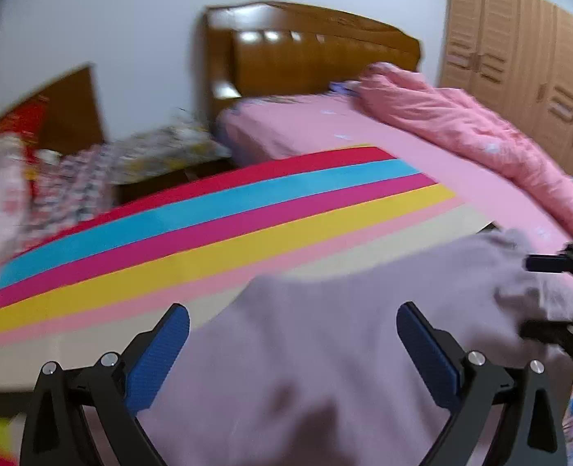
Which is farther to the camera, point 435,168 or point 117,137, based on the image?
point 117,137

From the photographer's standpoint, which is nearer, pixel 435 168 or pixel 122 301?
pixel 122 301

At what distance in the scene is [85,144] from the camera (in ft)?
3.186

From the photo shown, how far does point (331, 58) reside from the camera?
127.2 cm

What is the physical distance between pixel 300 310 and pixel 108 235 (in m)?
0.275

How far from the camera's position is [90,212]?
65.2 cm

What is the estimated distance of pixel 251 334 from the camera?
178mm

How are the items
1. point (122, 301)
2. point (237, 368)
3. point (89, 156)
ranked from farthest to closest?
point (89, 156), point (122, 301), point (237, 368)

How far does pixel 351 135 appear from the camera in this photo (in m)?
0.816

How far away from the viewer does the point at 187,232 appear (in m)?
0.291

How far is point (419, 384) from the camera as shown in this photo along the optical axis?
5.79 inches

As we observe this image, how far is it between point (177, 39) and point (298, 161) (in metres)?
1.173

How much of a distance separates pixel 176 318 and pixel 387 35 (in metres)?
2.116

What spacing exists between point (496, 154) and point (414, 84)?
0.481 meters

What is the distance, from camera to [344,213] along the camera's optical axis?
327 millimetres

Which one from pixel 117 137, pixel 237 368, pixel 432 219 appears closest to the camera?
pixel 237 368

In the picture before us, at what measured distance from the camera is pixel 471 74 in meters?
1.619

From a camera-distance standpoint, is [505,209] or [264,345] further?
[505,209]

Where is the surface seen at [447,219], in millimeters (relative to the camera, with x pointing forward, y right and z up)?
(327, 242, 21)

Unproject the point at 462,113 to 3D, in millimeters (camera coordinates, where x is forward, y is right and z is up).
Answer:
(767, 718, 496)

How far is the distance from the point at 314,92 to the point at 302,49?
0.291m

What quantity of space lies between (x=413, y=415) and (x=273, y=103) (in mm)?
1230

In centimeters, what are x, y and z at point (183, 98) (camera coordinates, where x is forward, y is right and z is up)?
(117.6, -57.4, 74.2)
